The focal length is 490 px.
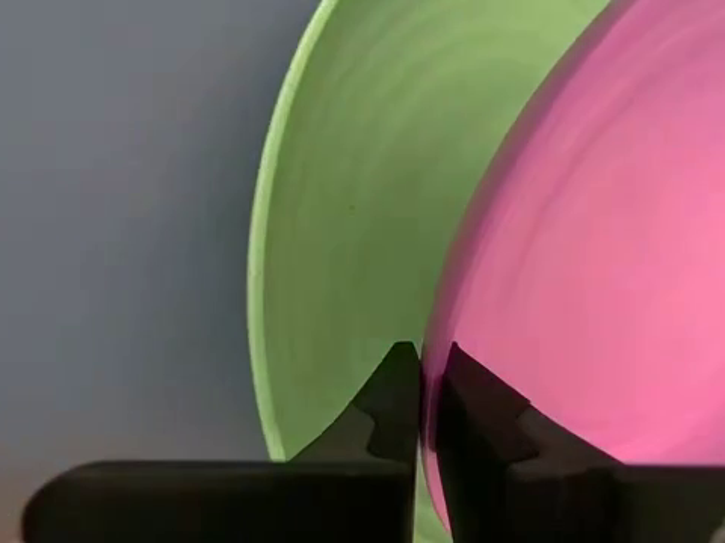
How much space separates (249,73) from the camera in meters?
0.132

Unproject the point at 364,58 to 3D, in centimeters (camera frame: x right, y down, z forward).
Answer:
(0.1, -6.1, 13.9)

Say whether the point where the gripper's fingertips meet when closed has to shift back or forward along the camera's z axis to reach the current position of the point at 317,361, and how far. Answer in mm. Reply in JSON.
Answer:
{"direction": "forward", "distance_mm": 32}

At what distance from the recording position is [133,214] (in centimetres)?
11.8

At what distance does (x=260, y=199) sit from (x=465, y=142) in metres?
0.066

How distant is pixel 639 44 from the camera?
95mm

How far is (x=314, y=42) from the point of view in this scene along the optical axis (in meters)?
0.135

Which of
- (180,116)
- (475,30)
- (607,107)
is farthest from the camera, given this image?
(475,30)

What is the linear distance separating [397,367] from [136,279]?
69mm

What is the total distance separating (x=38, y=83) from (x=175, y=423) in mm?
84

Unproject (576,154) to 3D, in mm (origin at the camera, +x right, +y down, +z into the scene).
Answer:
(46, -25, 104)

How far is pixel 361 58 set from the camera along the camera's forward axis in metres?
0.139

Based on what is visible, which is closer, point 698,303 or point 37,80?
point 37,80

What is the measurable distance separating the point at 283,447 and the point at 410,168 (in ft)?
0.292

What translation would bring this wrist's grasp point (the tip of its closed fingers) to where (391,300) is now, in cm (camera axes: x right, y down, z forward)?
(-0.4, -1.1, 4.0)

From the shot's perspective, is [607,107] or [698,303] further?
[698,303]

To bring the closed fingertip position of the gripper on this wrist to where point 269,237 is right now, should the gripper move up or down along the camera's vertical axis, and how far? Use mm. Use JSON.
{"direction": "up", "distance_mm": 30}

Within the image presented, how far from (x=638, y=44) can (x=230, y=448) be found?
0.439 ft

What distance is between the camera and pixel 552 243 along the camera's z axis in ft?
0.373

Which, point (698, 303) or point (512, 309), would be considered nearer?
point (512, 309)

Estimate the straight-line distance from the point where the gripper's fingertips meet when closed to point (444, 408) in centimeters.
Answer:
2.6

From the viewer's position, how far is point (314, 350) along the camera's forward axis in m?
0.141

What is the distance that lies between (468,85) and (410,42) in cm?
2.3

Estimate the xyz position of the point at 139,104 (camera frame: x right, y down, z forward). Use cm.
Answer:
(-5.3, -4.0, 11.8)

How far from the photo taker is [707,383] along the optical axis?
0.509ft

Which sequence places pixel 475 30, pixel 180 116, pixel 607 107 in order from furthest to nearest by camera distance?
pixel 475 30, pixel 180 116, pixel 607 107

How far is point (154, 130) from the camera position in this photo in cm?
12.0
